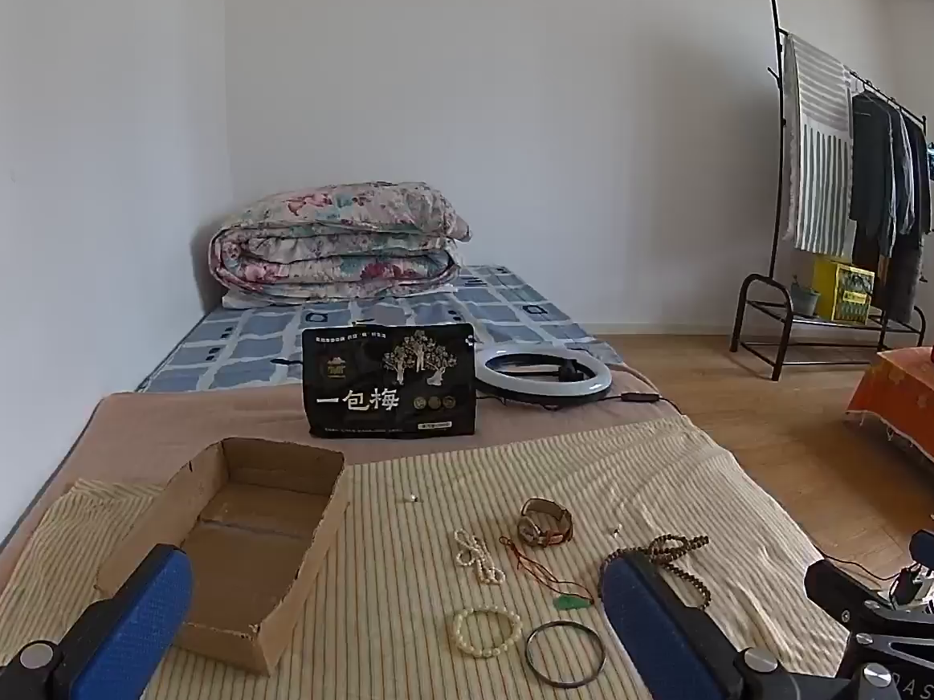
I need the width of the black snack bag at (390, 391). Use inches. 6.1 in
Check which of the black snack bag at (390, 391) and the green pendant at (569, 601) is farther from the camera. the black snack bag
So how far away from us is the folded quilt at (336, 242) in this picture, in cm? 134.5 cm
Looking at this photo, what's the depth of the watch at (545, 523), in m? 0.511 m
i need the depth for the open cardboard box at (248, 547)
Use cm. 48.6 cm
